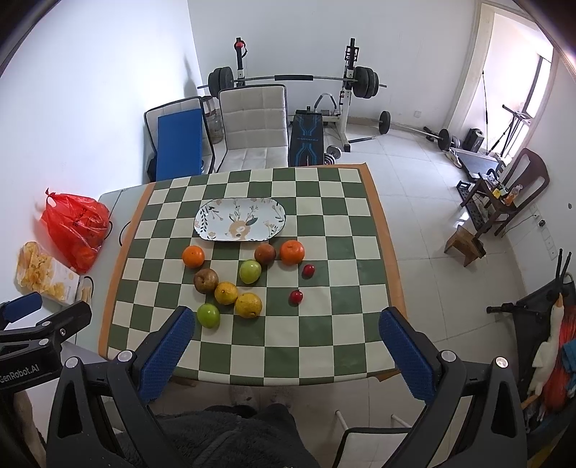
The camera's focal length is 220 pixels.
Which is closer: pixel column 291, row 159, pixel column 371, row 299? Pixel column 371, row 299.
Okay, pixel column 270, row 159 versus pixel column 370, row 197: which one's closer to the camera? Pixel column 370, row 197.
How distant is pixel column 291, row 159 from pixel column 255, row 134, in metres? 0.51 meters.
